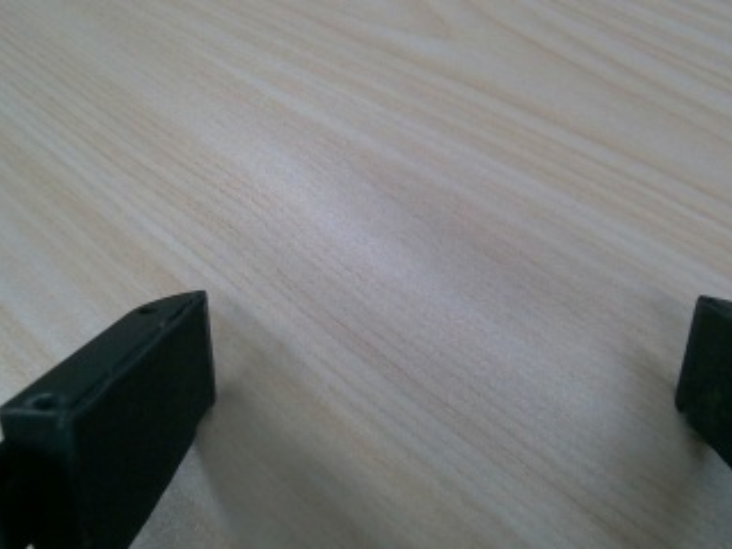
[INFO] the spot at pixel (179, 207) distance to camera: 12 cm
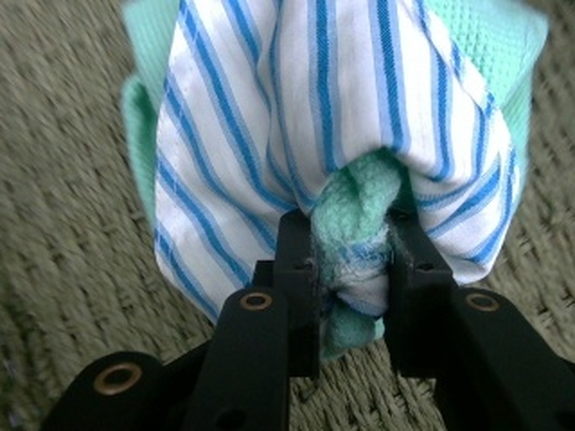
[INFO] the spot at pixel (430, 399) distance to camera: 14 cm
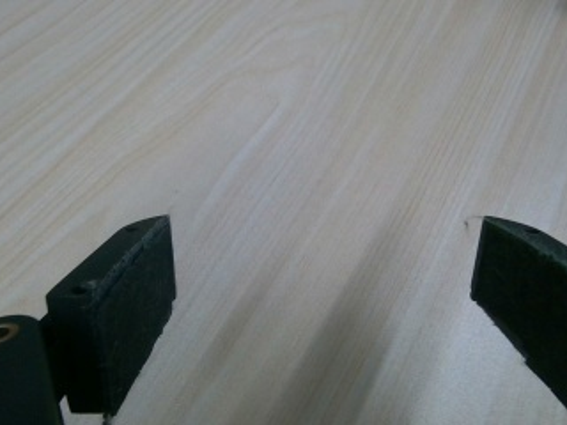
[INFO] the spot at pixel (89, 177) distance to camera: 16 cm
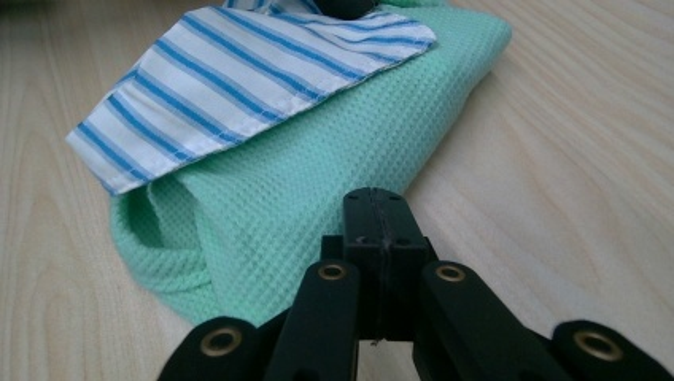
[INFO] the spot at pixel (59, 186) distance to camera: 16 cm
